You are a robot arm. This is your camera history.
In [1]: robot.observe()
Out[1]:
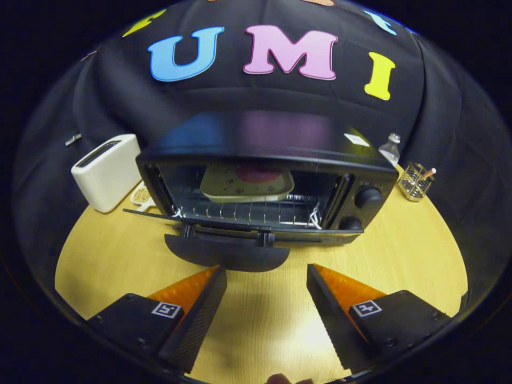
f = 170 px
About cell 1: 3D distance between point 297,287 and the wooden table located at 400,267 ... 8.1 inches
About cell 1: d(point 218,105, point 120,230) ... 24.9 inches
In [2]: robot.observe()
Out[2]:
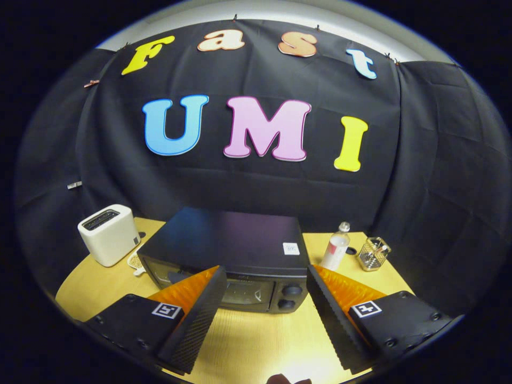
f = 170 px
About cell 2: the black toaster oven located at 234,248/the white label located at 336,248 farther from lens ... the white label
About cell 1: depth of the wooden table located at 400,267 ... 8.3 inches
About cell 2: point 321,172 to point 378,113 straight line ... 21.7 inches
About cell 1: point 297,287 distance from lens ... 8.3 inches
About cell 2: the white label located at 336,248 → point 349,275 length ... 5.0 inches
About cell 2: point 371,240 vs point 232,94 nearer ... point 371,240
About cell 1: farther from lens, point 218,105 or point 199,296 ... point 218,105
